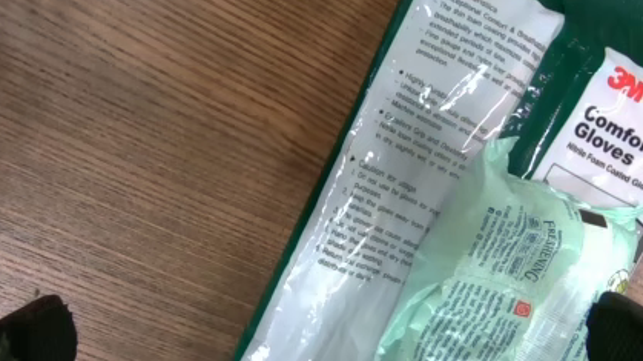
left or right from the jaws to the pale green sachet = Right.
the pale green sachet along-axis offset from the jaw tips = 4.9 centimetres.
